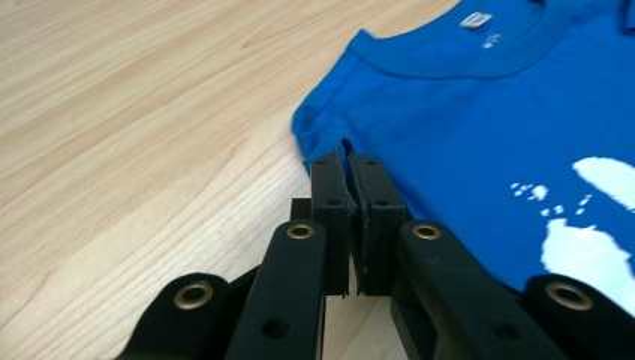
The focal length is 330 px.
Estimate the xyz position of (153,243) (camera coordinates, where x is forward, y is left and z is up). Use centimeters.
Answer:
(15.9, 8.0, -3.1)

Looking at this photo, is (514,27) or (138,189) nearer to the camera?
(138,189)

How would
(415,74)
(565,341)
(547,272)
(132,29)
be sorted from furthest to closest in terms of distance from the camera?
(132,29) > (415,74) > (547,272) > (565,341)

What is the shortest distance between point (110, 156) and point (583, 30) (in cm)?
29.0

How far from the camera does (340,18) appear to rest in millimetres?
222

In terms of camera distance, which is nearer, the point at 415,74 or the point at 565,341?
the point at 565,341

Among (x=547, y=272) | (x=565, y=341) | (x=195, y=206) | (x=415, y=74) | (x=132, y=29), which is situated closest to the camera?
(x=565, y=341)

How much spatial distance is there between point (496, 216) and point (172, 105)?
0.617ft

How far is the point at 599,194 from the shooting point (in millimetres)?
150

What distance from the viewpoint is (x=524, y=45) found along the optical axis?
19.3 cm

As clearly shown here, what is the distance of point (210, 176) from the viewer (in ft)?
0.568

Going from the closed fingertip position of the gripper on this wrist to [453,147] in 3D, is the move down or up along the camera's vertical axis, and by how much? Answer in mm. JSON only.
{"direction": "up", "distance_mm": 19}

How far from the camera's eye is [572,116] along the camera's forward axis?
0.170 m

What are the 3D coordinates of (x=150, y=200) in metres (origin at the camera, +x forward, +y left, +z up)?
(0.169, 0.087, -0.010)

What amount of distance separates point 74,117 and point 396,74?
0.652ft

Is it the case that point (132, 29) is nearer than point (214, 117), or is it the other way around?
point (214, 117)

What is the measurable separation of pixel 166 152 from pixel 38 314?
0.095m

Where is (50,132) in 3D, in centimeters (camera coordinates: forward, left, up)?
(19.6, 16.3, 2.9)

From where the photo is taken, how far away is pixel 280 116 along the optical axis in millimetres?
188

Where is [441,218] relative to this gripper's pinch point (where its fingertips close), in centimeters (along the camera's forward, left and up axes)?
(3.8, -4.7, -1.6)

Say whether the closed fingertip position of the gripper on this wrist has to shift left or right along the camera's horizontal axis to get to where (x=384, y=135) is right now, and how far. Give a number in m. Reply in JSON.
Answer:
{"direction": "right", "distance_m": 0.024}

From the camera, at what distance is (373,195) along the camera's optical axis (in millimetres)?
87

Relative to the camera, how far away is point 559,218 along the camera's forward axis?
146 millimetres

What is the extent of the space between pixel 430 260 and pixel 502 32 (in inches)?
7.81

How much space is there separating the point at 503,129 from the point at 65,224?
9.19 inches

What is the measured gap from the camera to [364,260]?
84 mm

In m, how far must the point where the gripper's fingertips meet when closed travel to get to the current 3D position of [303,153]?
0.064
